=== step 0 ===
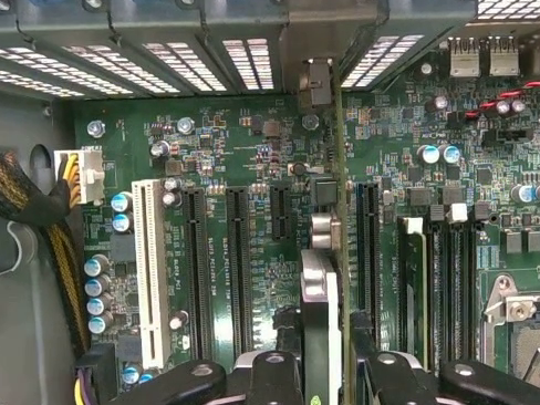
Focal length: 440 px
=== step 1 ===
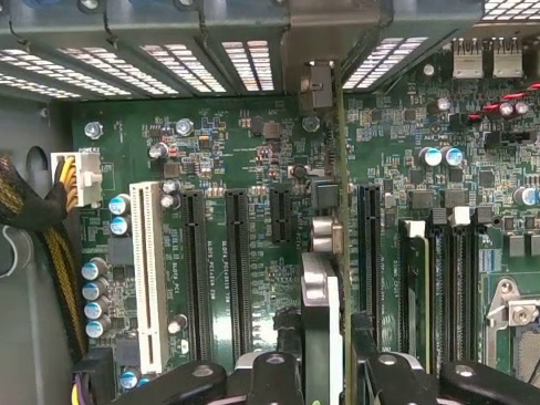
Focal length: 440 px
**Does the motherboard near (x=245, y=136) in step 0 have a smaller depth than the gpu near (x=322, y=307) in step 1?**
No

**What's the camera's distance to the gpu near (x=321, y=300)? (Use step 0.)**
13.1 centimetres

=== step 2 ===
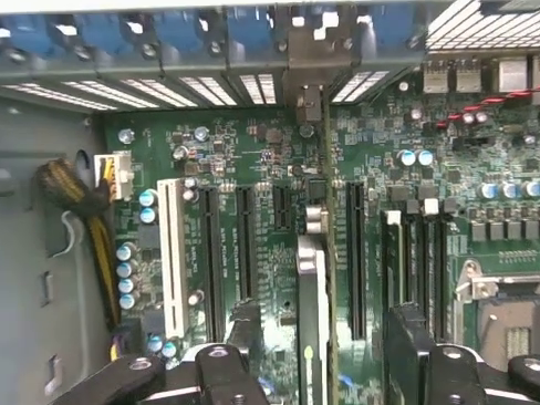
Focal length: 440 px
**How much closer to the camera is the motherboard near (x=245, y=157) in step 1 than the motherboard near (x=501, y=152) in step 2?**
3.5 centimetres

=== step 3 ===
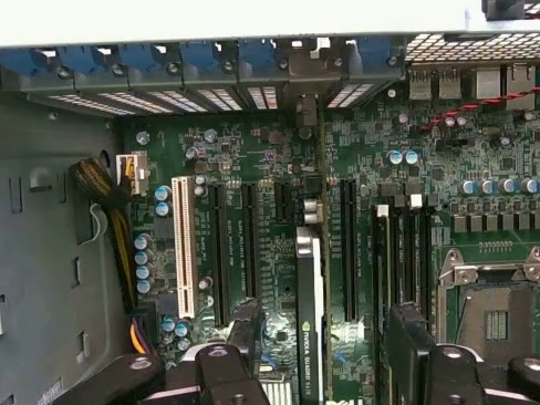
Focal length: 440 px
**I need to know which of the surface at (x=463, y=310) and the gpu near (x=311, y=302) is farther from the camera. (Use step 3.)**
The surface at (x=463, y=310)

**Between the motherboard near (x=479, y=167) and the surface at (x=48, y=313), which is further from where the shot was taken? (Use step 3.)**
The motherboard near (x=479, y=167)

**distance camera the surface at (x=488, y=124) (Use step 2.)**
23.7 centimetres

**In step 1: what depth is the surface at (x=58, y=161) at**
18.3 centimetres

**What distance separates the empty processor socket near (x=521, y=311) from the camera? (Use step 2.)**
24.6 centimetres

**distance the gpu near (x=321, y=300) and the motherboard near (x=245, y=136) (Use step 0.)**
10.0 centimetres

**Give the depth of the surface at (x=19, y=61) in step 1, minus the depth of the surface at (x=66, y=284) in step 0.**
-8.1 centimetres

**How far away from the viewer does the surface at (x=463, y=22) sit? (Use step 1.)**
9.3 centimetres

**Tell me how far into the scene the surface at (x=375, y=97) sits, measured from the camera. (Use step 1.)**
19.8 centimetres

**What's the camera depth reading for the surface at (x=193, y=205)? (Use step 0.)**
20.6 centimetres

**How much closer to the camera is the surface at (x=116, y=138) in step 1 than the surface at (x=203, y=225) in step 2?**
4.1 centimetres

